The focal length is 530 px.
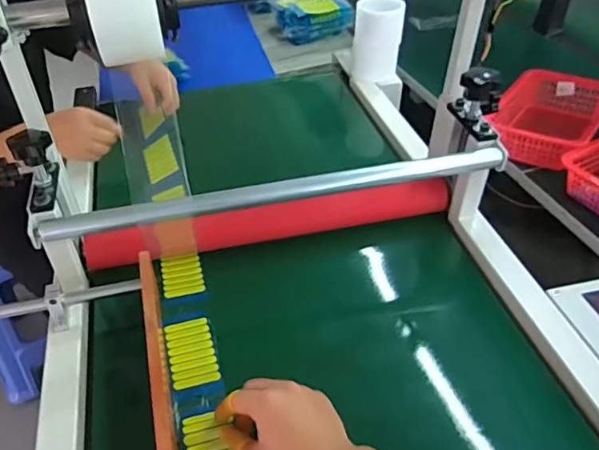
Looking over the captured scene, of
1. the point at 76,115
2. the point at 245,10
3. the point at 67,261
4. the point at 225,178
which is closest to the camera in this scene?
the point at 67,261

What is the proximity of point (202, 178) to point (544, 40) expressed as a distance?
2.782 feet

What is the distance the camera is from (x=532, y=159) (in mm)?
892

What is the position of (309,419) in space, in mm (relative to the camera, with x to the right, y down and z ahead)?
(7, 171, 455)

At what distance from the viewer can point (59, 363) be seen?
569 millimetres

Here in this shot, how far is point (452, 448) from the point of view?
66.0 centimetres

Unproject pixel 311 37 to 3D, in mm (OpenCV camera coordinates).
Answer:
(20, -437, 1307)

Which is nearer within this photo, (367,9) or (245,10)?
(367,9)

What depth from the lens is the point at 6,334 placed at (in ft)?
4.218

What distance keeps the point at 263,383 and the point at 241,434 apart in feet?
0.186

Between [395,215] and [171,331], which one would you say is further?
[395,215]

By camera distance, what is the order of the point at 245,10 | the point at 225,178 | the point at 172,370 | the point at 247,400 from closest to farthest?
1. the point at 247,400
2. the point at 172,370
3. the point at 225,178
4. the point at 245,10

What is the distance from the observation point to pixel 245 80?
4.007ft

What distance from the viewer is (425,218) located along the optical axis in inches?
32.17

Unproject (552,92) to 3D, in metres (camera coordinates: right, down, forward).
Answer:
(0.453, -0.235, 1.030)

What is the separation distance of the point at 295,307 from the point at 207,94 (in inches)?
26.57

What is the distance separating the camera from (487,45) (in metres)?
1.030

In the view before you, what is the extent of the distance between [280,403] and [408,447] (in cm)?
28.0

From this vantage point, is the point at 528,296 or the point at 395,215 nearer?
the point at 528,296

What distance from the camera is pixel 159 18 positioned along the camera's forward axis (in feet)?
1.813

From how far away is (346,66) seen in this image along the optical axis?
1.157 meters

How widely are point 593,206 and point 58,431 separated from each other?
75.8cm

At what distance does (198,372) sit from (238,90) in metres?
0.805
